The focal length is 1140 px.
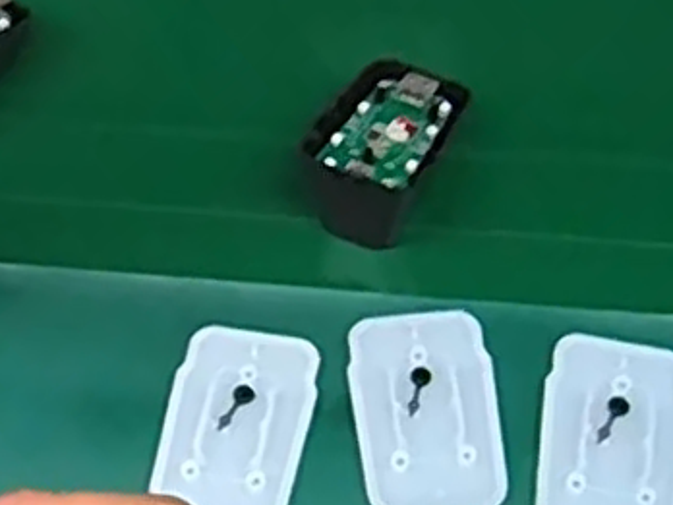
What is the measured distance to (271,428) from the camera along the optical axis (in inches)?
14.07

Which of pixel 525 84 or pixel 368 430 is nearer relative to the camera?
pixel 368 430

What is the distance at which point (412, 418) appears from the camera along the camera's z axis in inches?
14.13

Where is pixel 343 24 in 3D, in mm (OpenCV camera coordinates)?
(3, -91, 455)

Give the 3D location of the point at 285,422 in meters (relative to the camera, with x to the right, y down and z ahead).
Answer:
(-0.016, 0.053, 0.358)

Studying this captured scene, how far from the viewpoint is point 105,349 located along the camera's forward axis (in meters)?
0.38

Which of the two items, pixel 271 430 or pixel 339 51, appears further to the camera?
pixel 339 51

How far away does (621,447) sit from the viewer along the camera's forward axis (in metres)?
0.35

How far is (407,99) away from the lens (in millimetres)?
414

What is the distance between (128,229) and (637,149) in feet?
0.63

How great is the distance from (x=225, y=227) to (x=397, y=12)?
11.6cm

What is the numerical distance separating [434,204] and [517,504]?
0.12m

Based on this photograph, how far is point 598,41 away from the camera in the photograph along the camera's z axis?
0.45 metres

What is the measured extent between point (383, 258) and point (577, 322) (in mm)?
70

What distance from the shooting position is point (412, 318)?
37.9cm

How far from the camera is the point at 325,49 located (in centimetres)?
45.0

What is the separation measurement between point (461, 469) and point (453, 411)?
1.9cm

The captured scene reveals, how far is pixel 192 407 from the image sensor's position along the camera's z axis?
14.23 inches

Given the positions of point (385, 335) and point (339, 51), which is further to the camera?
point (339, 51)

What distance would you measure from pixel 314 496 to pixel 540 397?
0.08m

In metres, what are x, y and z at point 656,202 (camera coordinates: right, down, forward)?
(0.115, -0.018, 0.411)
